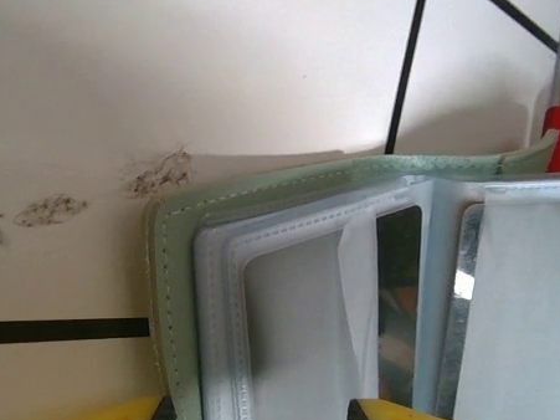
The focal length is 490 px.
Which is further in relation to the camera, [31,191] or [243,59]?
[243,59]

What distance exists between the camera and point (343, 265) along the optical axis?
0.359ft

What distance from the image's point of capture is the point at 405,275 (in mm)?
124

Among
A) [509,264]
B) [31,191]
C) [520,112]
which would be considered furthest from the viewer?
[520,112]

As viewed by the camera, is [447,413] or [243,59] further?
[447,413]

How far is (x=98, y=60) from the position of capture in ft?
0.268

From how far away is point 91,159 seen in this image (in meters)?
0.083

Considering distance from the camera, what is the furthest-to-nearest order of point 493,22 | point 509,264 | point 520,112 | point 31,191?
point 520,112 → point 493,22 → point 509,264 → point 31,191

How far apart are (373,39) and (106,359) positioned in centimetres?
9.5

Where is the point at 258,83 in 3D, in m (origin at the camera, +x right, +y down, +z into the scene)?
(-0.004, -0.026, 0.103)

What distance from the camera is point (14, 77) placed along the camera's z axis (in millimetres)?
74

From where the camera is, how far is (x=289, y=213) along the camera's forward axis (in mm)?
98

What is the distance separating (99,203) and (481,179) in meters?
0.094

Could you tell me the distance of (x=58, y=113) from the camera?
79 millimetres

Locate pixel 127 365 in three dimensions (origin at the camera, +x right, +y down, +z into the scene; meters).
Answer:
(-0.030, 0.031, 0.093)

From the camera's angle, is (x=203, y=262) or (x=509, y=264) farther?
(x=509, y=264)

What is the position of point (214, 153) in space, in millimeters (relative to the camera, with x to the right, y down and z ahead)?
(-13, -11, 99)

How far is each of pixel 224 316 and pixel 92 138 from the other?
4.0cm

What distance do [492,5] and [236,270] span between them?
0.393 ft

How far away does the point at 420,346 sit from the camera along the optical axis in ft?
0.441

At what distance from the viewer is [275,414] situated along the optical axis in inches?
4.11

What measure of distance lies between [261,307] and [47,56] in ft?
0.192

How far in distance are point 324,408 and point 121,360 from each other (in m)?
0.050
